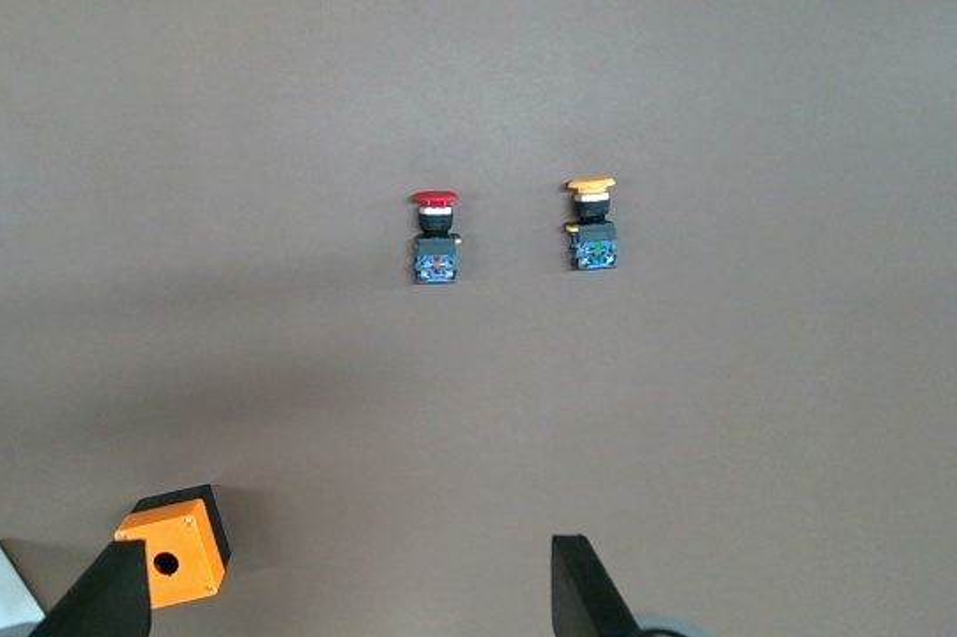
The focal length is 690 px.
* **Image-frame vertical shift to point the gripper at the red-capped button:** Up.
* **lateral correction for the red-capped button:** Right.
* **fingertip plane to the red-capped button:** 425 mm.
